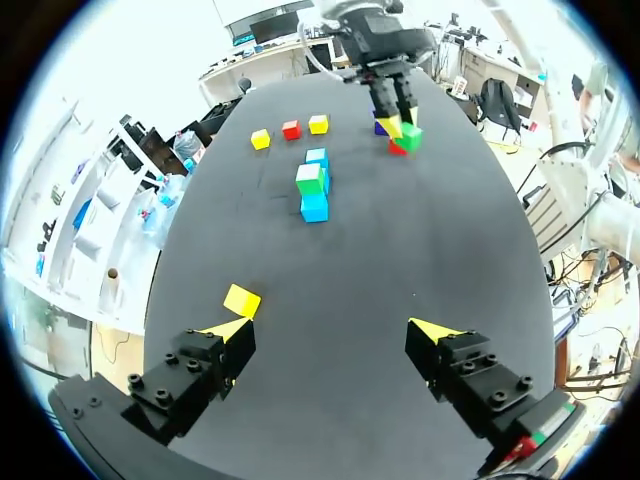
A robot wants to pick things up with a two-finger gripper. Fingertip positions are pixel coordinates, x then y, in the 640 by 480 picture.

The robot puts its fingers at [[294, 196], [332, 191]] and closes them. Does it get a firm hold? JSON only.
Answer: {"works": true}

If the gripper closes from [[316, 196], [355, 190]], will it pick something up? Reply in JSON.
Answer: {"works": false, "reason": "finger_hits_object"}

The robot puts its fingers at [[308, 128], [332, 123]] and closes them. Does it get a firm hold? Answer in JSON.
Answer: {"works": true}

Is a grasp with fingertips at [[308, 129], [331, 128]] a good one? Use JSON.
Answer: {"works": true}

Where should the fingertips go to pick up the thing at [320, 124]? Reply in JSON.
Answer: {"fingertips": [[308, 128], [332, 127]]}

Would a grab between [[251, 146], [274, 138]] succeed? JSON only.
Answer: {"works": true}

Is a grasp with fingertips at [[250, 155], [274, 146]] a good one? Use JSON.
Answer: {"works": false, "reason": "misses"}

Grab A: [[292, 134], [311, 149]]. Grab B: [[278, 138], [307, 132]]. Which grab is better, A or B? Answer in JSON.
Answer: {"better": "B", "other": "finger_hits_object"}

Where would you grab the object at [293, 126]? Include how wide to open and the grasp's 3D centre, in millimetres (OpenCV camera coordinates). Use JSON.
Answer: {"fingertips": [[281, 136], [305, 131]], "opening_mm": 53, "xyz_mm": [-76, -234, 396]}

